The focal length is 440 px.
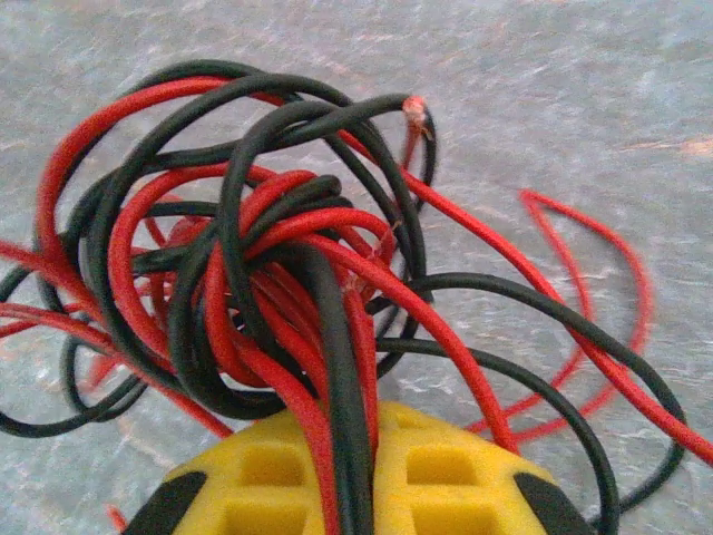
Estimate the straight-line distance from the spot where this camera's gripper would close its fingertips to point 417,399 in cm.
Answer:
7.4

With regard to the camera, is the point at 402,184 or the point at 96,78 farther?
the point at 96,78

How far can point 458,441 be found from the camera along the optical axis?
2.87 inches

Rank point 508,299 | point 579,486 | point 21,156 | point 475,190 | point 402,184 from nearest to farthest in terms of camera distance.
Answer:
point 402,184
point 579,486
point 508,299
point 475,190
point 21,156

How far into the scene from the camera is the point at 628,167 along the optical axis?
7.31 inches

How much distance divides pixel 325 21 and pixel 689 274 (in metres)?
0.229

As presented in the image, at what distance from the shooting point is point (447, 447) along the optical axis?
0.070 meters

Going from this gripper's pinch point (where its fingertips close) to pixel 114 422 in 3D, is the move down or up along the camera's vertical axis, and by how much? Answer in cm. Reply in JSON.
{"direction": "down", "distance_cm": 3.1}

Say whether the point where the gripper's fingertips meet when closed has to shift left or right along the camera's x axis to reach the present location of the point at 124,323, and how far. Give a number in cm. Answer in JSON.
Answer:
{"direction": "left", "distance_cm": 4.1}

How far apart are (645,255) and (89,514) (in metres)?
0.238

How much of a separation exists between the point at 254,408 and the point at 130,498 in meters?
0.129

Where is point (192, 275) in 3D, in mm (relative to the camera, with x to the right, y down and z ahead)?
(-26, 2, 67)

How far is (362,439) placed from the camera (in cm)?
5.6

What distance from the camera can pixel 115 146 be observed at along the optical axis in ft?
0.812

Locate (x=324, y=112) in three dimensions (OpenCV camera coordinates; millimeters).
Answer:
(-6, -26, 75)

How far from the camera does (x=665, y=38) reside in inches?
8.25

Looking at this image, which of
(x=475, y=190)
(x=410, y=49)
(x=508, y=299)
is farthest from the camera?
(x=410, y=49)

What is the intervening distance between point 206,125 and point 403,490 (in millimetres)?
230

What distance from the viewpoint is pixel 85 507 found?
0.168 meters

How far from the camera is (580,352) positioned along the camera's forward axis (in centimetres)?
15.9

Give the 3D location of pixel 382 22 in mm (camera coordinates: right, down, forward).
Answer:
(13, -139, 250)

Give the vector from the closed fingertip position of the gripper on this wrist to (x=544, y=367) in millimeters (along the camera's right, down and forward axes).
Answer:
(67, 3, 66)

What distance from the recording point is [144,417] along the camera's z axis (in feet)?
0.586

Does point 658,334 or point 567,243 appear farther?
point 567,243

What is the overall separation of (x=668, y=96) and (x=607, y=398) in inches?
5.59

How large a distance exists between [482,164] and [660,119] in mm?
80

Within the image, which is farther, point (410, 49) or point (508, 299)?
point (410, 49)
